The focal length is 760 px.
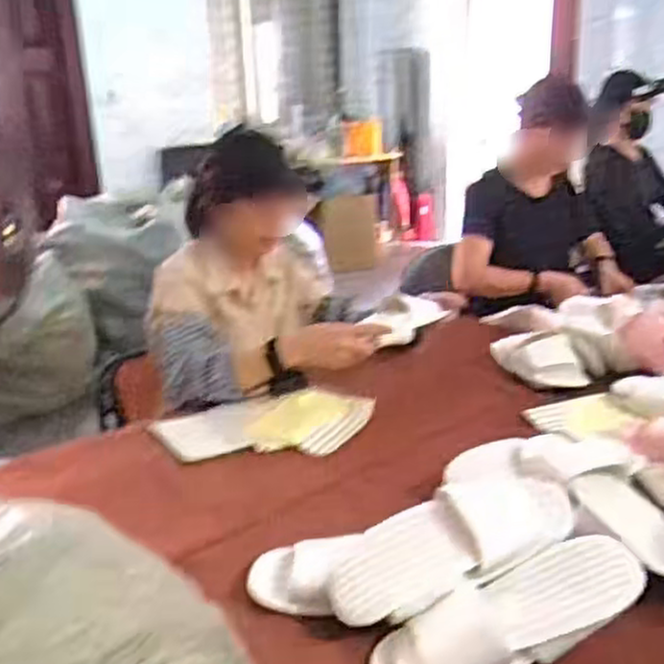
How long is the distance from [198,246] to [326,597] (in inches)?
35.09

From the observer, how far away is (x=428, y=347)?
4.914 feet

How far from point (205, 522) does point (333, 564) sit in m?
0.287

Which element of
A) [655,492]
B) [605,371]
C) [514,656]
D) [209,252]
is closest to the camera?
[514,656]

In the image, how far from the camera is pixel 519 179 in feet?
7.116

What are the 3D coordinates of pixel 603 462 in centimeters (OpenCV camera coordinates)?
(33.4, 16.1, 93.2)

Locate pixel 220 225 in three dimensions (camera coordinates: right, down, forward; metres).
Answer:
(-0.215, -0.204, 1.458)

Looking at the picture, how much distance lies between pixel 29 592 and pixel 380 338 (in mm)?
807

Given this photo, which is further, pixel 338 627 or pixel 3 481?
pixel 3 481

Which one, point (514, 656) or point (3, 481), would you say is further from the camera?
point (3, 481)

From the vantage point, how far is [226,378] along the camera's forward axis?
129.9cm

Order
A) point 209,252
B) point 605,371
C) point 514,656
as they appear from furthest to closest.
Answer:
point 209,252, point 605,371, point 514,656

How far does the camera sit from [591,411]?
119.2cm

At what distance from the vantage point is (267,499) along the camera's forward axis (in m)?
1.038

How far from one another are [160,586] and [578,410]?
0.788m

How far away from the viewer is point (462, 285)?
213.9 centimetres

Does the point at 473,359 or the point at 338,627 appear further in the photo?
the point at 473,359

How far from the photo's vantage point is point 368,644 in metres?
0.717

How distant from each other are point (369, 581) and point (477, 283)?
1.488 metres

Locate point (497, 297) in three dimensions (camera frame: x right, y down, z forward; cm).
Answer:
(47.2, -9.7, 216.1)

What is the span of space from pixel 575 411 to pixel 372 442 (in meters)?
0.338

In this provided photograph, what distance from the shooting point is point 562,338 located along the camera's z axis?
4.432 feet

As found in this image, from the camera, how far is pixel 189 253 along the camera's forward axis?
1.484 m
